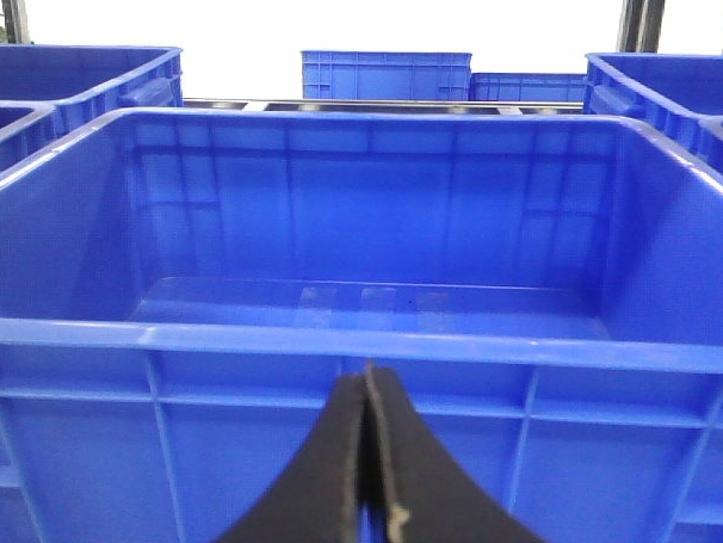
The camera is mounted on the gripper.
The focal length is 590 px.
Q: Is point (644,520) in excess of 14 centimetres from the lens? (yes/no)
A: yes
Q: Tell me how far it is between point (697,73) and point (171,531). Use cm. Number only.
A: 79.9
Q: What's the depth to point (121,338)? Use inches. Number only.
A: 8.2
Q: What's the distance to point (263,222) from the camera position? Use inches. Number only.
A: 20.8
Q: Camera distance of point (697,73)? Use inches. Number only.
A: 29.7
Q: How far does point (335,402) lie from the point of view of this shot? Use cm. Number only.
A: 9.9
